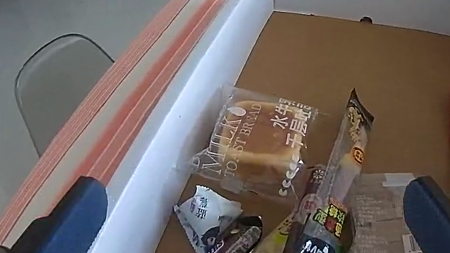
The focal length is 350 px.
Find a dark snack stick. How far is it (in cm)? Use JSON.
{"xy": [246, 230], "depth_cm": 25.9}
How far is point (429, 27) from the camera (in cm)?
45.6
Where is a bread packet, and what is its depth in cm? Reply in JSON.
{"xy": [252, 153], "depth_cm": 28.1}
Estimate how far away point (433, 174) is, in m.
0.30
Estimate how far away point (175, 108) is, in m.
0.27
